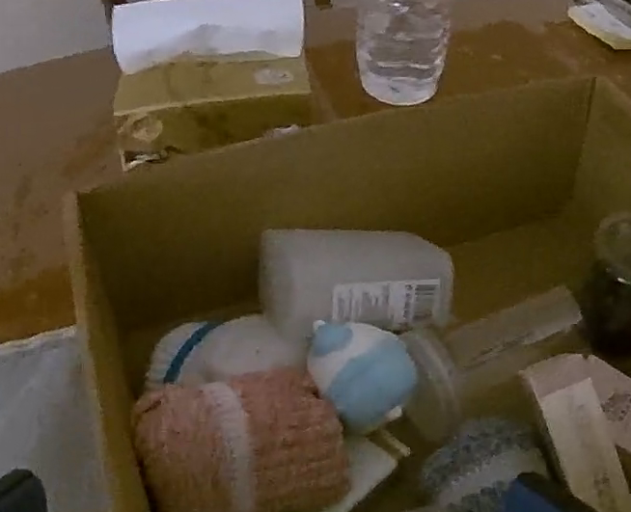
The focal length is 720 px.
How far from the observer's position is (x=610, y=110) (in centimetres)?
36.5

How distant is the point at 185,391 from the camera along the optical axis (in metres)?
0.265

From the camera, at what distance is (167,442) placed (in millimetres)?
250

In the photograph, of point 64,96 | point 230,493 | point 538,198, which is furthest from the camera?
point 64,96

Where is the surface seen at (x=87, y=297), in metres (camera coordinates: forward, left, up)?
(0.267, 0.088, -0.015)

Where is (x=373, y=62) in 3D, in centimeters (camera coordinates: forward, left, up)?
(52.2, -4.4, 14.5)

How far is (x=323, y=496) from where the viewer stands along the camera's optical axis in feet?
0.923

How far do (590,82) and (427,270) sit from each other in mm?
146

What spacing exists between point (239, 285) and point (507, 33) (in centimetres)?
39.0

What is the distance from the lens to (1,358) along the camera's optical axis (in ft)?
1.231

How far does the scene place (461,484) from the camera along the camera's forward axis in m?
0.278

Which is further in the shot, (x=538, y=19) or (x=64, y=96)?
(x=538, y=19)

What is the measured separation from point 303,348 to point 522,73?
360 millimetres

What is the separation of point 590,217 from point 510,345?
0.141m

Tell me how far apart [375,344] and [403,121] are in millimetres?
116

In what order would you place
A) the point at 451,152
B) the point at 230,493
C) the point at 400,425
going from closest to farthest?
the point at 230,493
the point at 400,425
the point at 451,152

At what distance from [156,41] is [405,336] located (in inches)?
10.64

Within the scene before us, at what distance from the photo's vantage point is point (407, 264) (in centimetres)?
33.7

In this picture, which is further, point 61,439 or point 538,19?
point 538,19

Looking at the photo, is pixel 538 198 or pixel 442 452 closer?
pixel 442 452

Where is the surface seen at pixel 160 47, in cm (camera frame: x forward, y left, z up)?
(46.1, 10.2, 14.1)

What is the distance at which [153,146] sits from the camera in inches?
18.60

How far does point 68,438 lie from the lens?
338 millimetres
